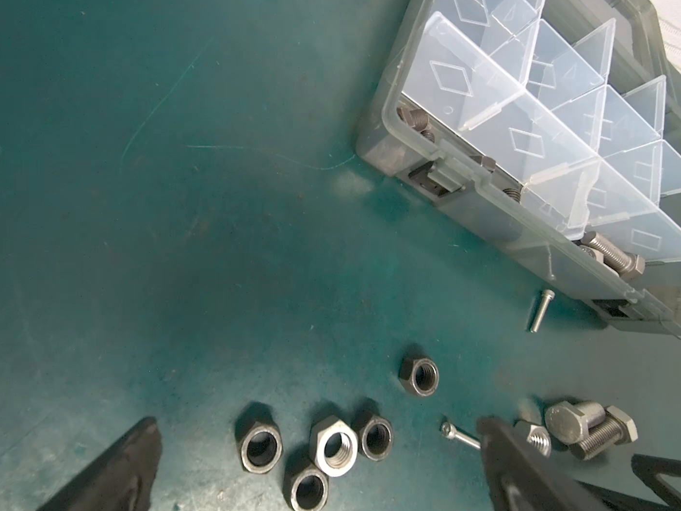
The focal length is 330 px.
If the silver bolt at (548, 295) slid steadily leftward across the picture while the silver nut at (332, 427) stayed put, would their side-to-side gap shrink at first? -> yes
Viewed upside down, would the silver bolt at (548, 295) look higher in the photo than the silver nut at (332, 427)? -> no
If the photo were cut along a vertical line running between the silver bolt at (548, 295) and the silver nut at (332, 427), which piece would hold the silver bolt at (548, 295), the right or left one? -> right
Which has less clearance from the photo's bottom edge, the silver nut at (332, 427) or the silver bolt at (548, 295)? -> the silver nut
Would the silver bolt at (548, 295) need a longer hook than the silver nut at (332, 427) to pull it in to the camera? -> yes
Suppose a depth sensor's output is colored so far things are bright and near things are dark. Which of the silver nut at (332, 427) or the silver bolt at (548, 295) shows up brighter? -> the silver bolt
